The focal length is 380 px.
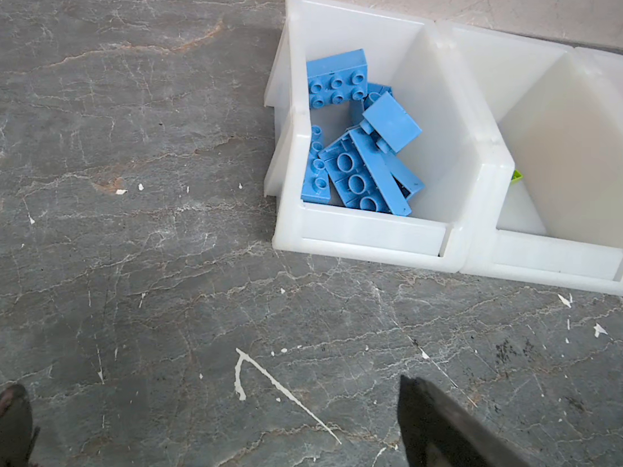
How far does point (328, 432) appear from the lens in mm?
221

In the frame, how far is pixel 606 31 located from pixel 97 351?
73.7 centimetres

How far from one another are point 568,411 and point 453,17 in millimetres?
447

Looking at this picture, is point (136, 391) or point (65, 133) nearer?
point (136, 391)

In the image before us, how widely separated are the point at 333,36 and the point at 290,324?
0.210 meters

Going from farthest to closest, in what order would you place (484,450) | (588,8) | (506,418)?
(588,8) → (506,418) → (484,450)

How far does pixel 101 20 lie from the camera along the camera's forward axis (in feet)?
1.023

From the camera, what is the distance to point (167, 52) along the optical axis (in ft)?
1.048

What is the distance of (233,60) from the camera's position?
0.341 meters

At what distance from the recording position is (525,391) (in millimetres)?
277

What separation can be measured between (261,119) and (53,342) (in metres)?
0.219

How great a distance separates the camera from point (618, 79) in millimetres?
377

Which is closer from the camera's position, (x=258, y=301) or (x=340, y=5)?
(x=258, y=301)

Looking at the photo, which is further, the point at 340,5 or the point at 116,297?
the point at 340,5

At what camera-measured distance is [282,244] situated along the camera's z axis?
230 mm

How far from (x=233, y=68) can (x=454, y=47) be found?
178 millimetres

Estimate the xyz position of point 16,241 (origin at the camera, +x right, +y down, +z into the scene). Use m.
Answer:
(-0.180, 0.006, 0.199)

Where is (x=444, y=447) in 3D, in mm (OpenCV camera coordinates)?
(26, 41, 93)

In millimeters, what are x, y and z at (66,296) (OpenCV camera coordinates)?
(-142, 35, 198)

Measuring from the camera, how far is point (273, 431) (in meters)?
0.210

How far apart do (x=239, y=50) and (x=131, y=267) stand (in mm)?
233

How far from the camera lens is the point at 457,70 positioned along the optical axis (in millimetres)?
285

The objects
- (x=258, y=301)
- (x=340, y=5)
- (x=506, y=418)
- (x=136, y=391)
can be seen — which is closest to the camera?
(x=136, y=391)
